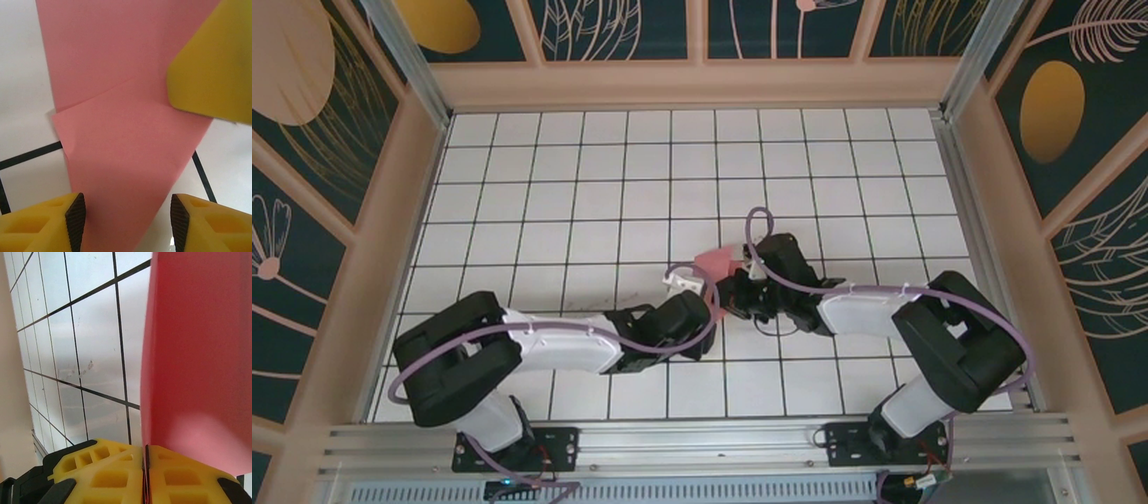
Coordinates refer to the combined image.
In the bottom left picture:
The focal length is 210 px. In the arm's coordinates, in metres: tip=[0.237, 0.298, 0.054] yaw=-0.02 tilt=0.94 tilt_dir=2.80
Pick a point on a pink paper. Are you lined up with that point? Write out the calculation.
Pink paper: at (220, 357)
Where the gripper would land if lowered vertically: (201, 431)
Offset right in the image: about 0.009 m
Offset up in the image: about 0.042 m
Image right, in the arm's axes = (cos(yaw), sin(yaw)) = (cos(-0.02), sin(-0.02)) = (1.000, -0.020)
Image up, in the arm's axes = (-sin(yaw), cos(yaw)) = (0.020, 1.000)
Move = offset right * image right + offset up * image up = 0.009 * (1.000, -0.020) + 0.042 * (0.020, 1.000) = (0.010, 0.042) m
Goal = tip + move = (0.237, 0.298) + (0.010, 0.042) = (0.247, 0.340) m
Length of the move = sqrt(0.010^2 + 0.042^2) = 0.043 m
Lined up (within 0.02 m)? 0.043 >= 0.02, so no
